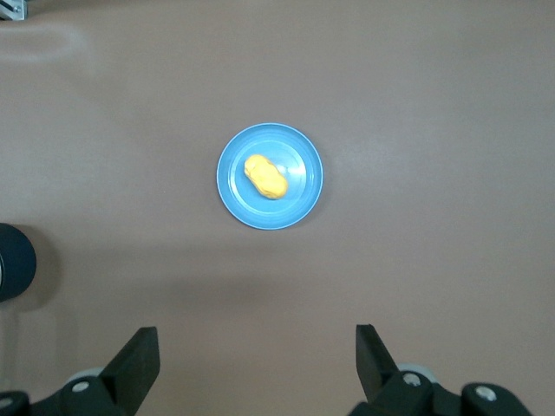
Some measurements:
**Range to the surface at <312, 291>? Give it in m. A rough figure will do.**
Somewhere near 0.65 metres.

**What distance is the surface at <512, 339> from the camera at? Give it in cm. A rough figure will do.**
63 centimetres, roughly.

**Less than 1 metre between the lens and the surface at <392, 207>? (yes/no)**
Yes.

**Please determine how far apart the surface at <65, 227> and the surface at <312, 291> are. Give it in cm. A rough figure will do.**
Close to 51 centimetres.

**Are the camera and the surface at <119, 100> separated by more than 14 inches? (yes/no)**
Yes.

